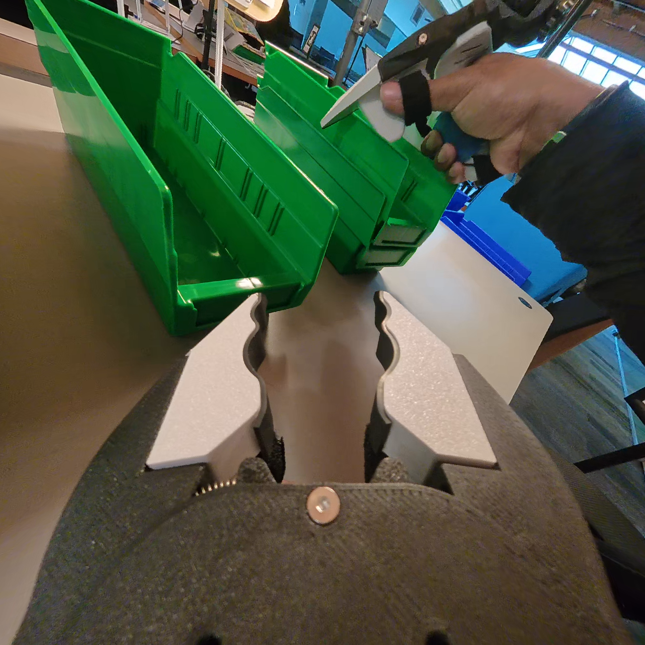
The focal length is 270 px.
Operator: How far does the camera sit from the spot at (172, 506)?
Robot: 2 in
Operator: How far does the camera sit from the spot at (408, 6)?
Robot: 189 in
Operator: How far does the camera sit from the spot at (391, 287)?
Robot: 14 in
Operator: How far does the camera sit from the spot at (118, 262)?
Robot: 8 in
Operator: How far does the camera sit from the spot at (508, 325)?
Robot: 18 in
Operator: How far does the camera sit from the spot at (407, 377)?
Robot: 3 in
